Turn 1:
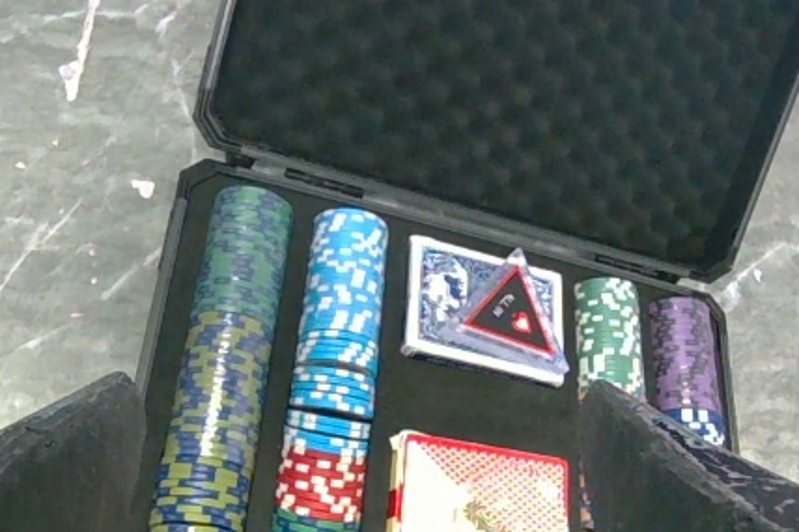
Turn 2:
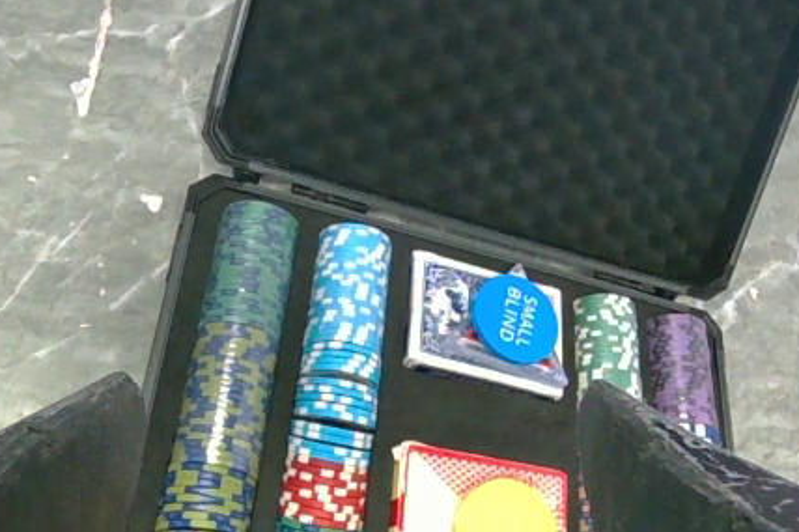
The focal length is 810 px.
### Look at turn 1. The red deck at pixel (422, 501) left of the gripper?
no

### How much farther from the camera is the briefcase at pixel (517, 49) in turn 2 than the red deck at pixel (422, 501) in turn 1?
9.0 centimeters

